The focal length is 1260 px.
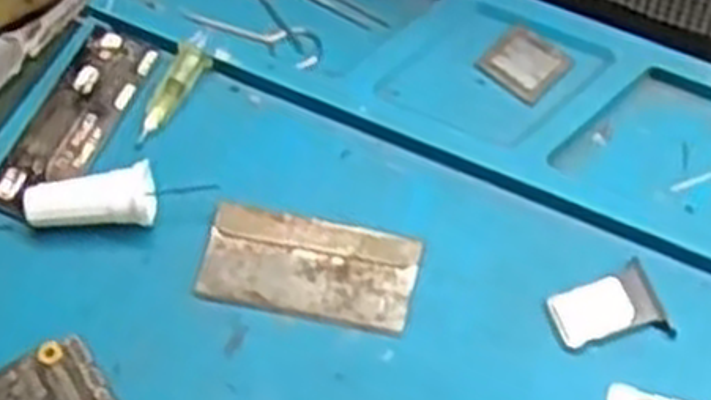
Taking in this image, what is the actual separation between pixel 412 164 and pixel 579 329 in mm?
45

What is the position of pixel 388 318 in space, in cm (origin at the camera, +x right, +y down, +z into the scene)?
(0.6, 2.1, 22.3)

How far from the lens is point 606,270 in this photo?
0.738 ft

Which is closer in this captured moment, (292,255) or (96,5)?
(292,255)

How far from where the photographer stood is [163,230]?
0.766 ft

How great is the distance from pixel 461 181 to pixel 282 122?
0.121ft

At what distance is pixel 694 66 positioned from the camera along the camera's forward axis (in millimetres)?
240

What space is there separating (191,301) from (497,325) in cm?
5.5

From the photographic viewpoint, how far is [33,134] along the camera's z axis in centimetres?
24.2

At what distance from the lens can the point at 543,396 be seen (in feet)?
0.70

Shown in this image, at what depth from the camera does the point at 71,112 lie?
0.24 m

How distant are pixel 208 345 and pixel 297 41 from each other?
0.218 ft

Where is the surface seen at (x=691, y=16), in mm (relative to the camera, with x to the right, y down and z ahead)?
(65, -36, 243)

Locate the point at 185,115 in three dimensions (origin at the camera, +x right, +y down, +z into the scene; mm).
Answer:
(-33, -16, 245)

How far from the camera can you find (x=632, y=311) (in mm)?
221

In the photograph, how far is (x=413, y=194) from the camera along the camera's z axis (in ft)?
0.77

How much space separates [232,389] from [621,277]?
7.1 cm

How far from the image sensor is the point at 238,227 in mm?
231

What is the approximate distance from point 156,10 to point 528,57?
0.08 meters
